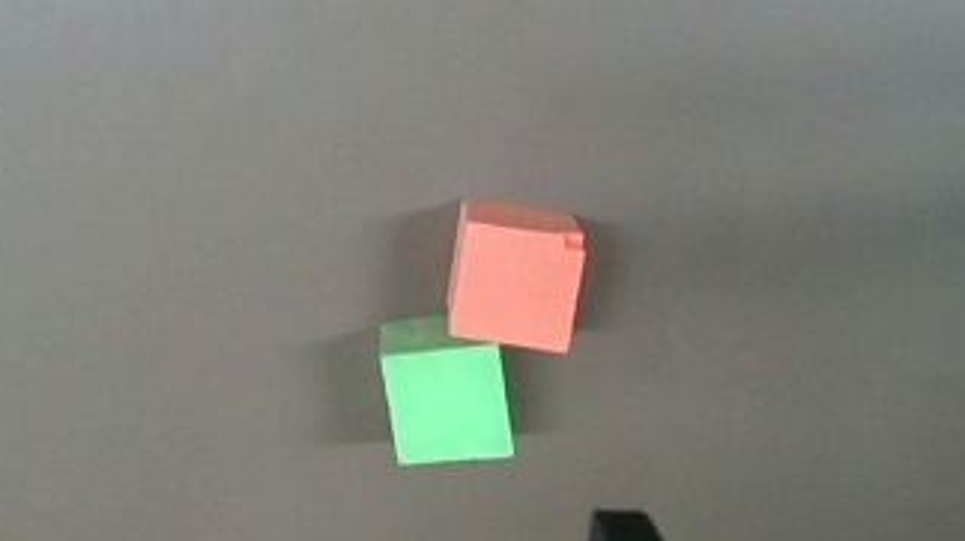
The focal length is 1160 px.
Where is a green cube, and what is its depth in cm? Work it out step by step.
Pixel: (443, 381)
Endpoints: (435, 318), (455, 457)
Apparent size = √((455 - 435)² + (457 - 318)²) = 140 px
Physical size ≈ 7.2 cm
Distance = focal length · physical size / apparent size = 1160 · 7.2 / 140 = 59.7 cm
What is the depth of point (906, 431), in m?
0.635
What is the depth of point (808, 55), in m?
0.610
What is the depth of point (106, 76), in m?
0.629
